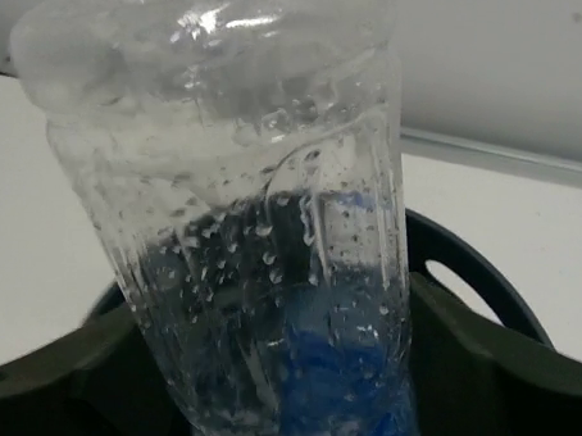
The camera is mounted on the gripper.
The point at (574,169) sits 19.8 inches from the camera.
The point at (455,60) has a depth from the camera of 18.9 inches.
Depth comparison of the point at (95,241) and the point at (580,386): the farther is the point at (95,241).
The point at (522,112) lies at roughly 19.8 inches from the camera.
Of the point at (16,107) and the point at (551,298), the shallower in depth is the point at (551,298).
